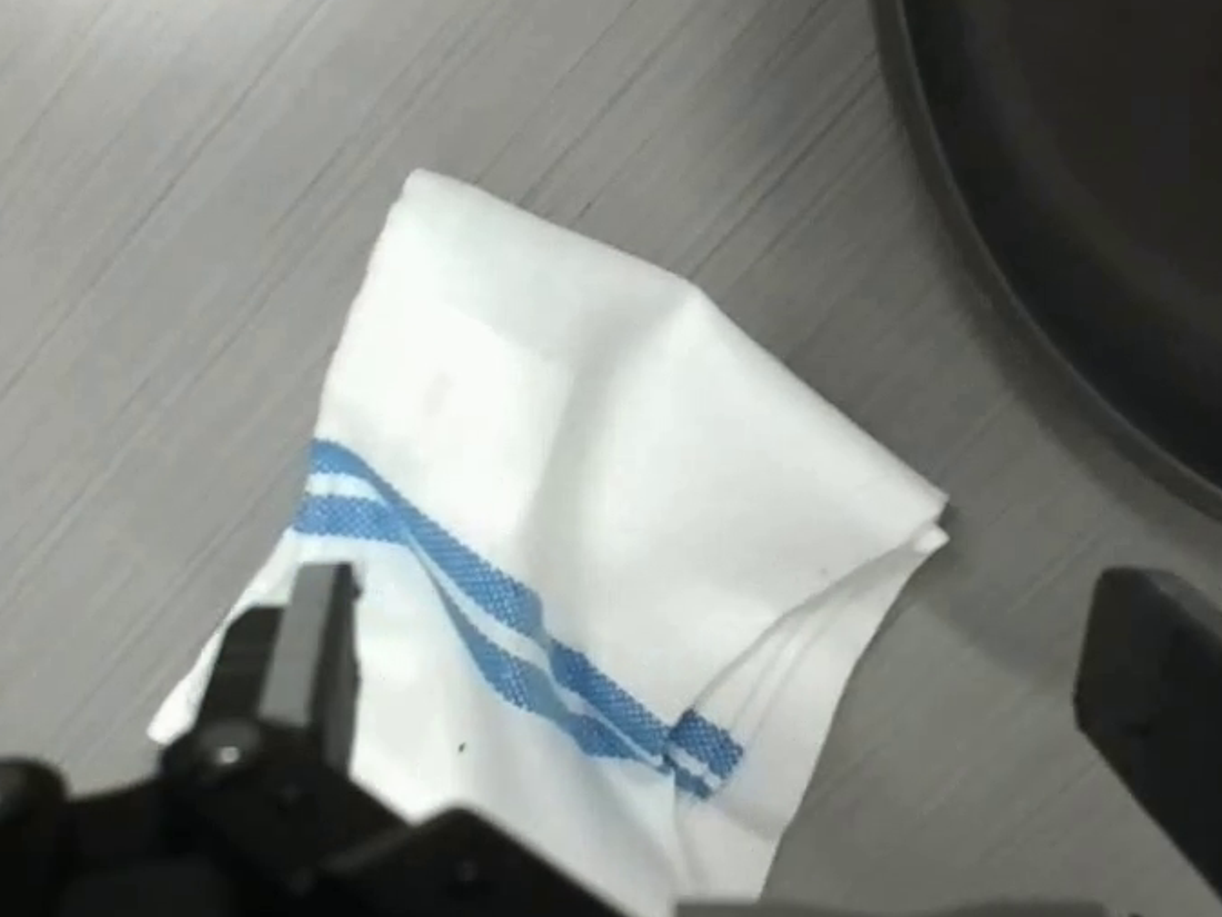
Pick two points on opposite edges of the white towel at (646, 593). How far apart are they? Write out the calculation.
Physical size ≈ 14.8 cm
Endpoints: (312, 444), (844, 682)
Size in pixels = √((844 − 312)² + (682 − 444)²) = 583 px
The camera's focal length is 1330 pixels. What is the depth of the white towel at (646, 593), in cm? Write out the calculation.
Distance from the camera = focal length × physical size / size in pixels = 1330 × 14.8 / 583 = 33.8 cm
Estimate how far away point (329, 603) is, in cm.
14.4
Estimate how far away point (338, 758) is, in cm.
13.1
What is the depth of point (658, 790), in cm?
35.2
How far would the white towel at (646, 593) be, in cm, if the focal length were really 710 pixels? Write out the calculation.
Distance from the camera = focal length × physical size / size in pixels = 710 × 14.8 / 583 = 18.0 cm
